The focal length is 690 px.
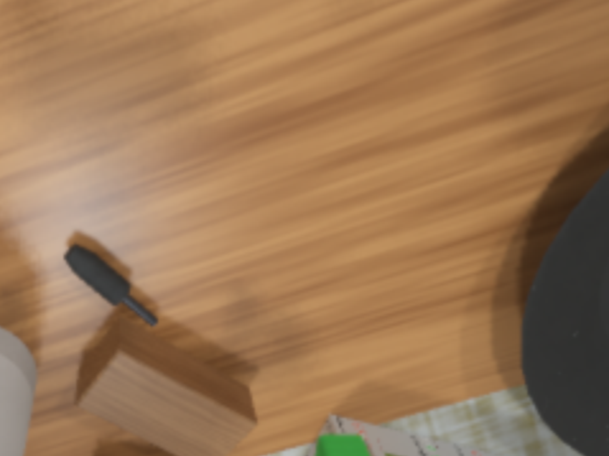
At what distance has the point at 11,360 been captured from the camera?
235 millimetres

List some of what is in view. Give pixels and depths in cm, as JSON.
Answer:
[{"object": "plug", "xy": [105, 281], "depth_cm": 23.4}, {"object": "block", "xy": [164, 396], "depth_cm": 24.6}]

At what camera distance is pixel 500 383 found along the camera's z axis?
1.003 feet

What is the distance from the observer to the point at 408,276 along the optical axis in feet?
0.89

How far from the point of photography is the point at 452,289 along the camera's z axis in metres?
0.28

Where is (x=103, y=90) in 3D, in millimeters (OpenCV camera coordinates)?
(-64, -44, 215)

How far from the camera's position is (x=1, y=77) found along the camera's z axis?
20.5 cm

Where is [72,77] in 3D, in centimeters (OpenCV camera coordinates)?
(-7.3, -4.8, 21.0)

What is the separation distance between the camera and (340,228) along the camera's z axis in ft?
0.84

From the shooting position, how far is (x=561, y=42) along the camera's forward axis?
24.4 centimetres

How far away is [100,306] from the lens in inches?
9.83
